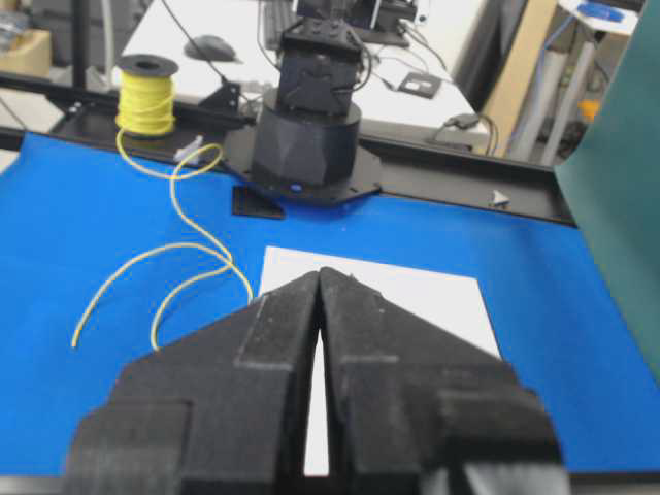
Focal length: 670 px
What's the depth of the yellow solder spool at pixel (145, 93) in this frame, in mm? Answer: 833 millimeters
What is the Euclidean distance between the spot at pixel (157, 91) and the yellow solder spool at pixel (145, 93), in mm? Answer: 14 millimeters
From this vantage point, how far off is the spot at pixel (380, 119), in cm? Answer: 110.1 centimeters
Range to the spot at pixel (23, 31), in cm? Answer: 255.7 centimeters
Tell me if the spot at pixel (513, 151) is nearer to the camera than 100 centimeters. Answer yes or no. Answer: no
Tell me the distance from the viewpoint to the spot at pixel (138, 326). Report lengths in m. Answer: 0.559 meters
